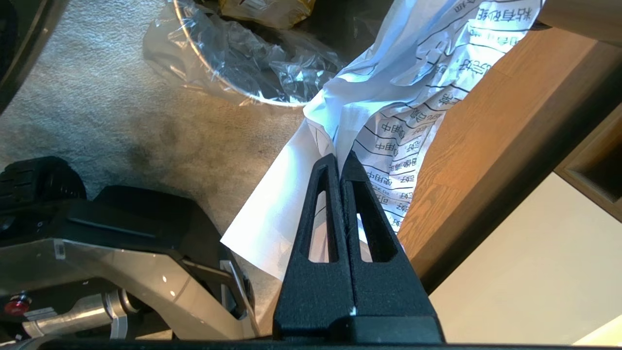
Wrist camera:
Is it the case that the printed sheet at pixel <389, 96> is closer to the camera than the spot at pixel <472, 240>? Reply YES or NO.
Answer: YES
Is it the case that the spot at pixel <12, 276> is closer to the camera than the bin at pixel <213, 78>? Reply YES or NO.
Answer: NO
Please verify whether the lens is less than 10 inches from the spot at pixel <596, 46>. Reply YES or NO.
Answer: NO
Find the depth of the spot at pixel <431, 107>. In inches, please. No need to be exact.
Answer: That's 5 inches.
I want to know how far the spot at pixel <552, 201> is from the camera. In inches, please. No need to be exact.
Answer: That's 31 inches.
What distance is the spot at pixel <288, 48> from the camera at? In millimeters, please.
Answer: Depth: 346 millimeters.
